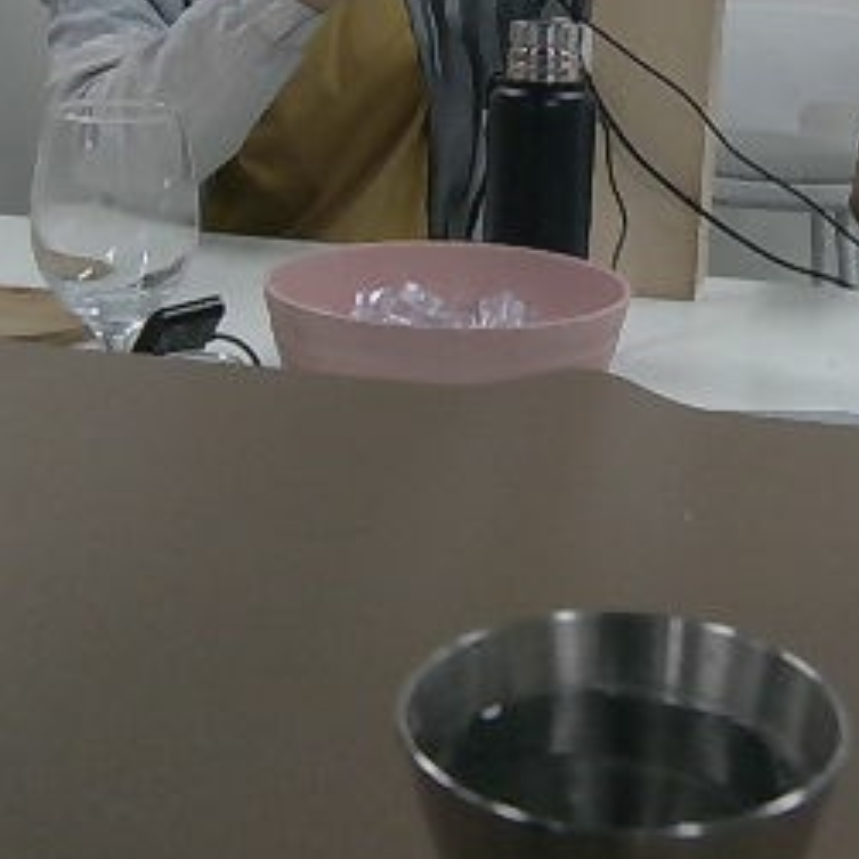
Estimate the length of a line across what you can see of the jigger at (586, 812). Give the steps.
Physical size ≈ 3.9 cm
Opposite edges: (426, 812), (816, 812)
Size in pixels = 816 - 426 = 390 px
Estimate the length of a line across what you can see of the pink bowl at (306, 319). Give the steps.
Physical size ≈ 17.8 cm
Opposite edges: (268, 311), (624, 311)
Size in pixels = 624 - 268 = 356 px
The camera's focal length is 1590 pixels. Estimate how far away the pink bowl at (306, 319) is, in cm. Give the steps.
Distance = focal length · physical size / size in pixels = 1590 · 17.8 / 356 = 79.5 cm
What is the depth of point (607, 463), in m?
0.567
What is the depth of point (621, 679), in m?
0.187
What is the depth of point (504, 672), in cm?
18.3
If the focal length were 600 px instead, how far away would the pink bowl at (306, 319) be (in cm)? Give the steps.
Distance = focal length · physical size / size in pixels = 600 · 17.8 / 356 = 30.0 cm
